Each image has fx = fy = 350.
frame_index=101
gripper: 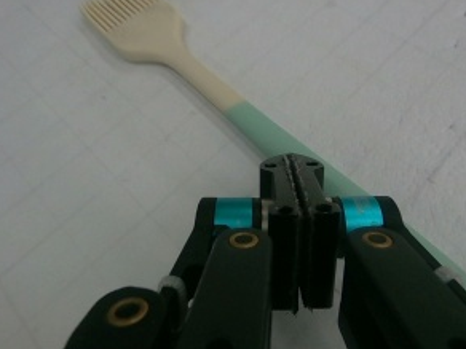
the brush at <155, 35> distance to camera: 15.5cm
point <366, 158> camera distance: 11.6cm
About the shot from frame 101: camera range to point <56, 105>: 14.5cm
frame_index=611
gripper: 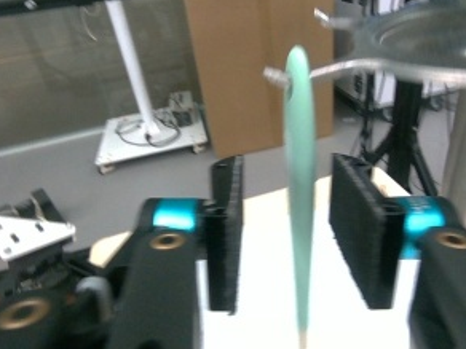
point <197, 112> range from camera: 243.6cm
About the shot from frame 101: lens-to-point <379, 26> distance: 14.2cm
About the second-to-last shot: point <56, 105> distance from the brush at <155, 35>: 5.2cm
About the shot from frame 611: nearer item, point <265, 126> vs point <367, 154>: point <367, 154>
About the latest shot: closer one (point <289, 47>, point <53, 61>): point <289, 47>
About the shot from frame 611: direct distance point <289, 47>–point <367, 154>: 79.3cm
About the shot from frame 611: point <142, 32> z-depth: 232.1cm
